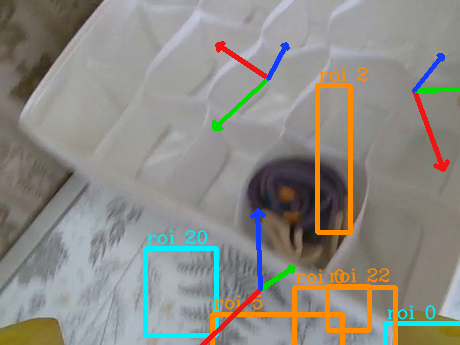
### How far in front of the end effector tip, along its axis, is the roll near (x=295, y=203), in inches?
6.8 inches

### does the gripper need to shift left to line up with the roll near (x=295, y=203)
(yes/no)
no

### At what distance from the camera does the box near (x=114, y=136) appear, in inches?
13.0 inches

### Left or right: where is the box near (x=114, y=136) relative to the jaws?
left

